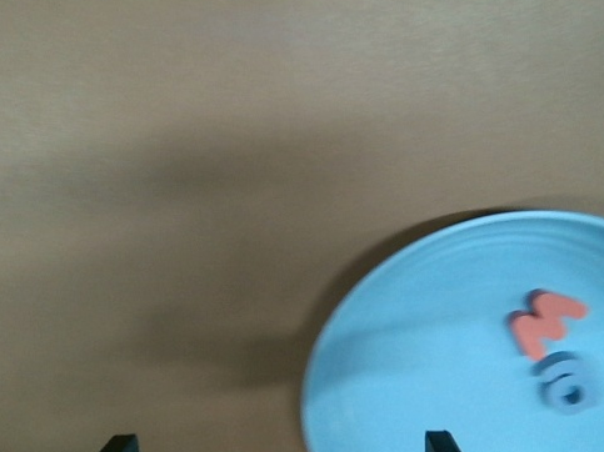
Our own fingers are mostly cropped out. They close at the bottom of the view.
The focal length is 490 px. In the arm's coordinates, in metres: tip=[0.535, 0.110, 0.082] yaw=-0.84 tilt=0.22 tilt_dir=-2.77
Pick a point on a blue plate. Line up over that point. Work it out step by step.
Blue plate: at (413, 373)
Where the gripper would land: (305, 327)
Gap right in the picture ≈ 0.054 m
Gap up in the picture ≈ -0.022 m
Picture right, in the arm's axes = (cos(yaw), sin(yaw)) = (cos(-0.84), sin(-0.84)) = (0.667, -0.745)
Picture up, in the arm's axes = (-sin(yaw), cos(yaw)) = (0.745, 0.667)
Move = gap right × picture right + gap up × picture up = 0.054 × (0.667, -0.745) + (-0.022) × (0.745, 0.667) = (0.020, -0.055) m
Goal = tip + move = (0.535, 0.110) + (0.020, -0.055) = (0.555, 0.055) m
Distance to move = √(0.020² + (-0.055)²) = 0.059 m
Lined up before the move (within 0.02 m)? 0.059 ≥ 0.02, so no
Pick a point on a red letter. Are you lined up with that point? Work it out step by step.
Red letter: at (544, 324)
Where the gripper would land: (305, 327)
Gap right in the picture ≈ 0.113 m
Gap up in the picture ≈ 0.009 m
Picture right, in the arm's axes = (cos(yaw), sin(yaw)) = (cos(-0.84), sin(-0.84)) = (0.667, -0.745)
Picture up, in the arm's axes = (-sin(yaw), cos(yaw)) = (0.745, 0.667)
Move = gap right × picture right + gap up × picture up = 0.113 × (0.667, -0.745) + 0.009 × (0.745, 0.667) = (0.082, -0.078) m
Goal = tip + move = (0.535, 0.110) + (0.082, -0.078) = (0.617, 0.032) m
Distance to move = √(0.082² + (-0.078)²) = 0.113 m
Lined up (within 0.02 m)? 0.113 ≥ 0.02, so no
